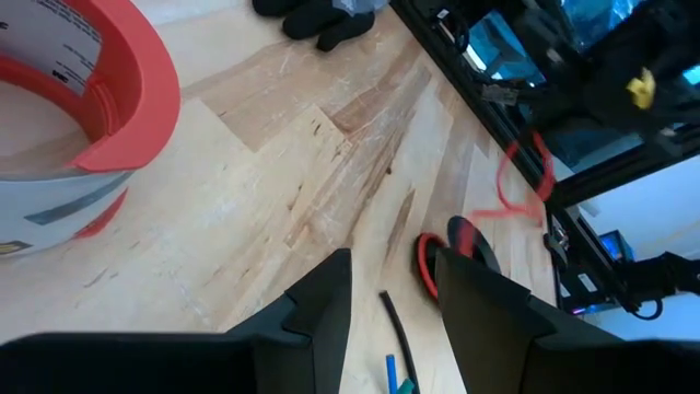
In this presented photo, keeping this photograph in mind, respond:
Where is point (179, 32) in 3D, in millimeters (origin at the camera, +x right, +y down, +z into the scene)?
(-102, -99, 207)

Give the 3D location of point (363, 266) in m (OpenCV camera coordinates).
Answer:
(0.007, 0.042, 0.228)

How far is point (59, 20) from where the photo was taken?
0.122 metres

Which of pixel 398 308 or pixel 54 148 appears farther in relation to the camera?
pixel 398 308

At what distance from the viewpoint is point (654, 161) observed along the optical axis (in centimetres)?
48.0

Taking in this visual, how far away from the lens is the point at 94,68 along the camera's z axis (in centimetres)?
12.9

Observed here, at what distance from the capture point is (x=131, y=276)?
0.451ft

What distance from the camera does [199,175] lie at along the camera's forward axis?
0.176 meters

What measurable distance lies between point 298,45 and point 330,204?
0.465ft

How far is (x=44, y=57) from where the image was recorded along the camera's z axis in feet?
0.441

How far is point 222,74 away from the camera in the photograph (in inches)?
8.49

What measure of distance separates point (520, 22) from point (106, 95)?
0.307 metres

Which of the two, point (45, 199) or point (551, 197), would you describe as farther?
point (551, 197)

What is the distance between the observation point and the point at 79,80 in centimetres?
14.0

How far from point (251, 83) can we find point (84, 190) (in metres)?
0.151

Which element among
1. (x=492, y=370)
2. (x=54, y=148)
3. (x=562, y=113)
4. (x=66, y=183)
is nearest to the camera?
(x=492, y=370)

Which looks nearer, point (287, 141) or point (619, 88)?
point (287, 141)

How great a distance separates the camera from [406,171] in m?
0.317

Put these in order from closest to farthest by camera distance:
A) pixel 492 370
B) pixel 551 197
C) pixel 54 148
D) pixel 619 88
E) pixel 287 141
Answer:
pixel 492 370 → pixel 54 148 → pixel 287 141 → pixel 619 88 → pixel 551 197

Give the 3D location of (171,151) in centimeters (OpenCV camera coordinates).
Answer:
(-8.8, -2.4, 17.1)

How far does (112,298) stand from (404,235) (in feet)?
0.629

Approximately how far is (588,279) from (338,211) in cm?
58.3

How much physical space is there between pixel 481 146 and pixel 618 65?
221 millimetres
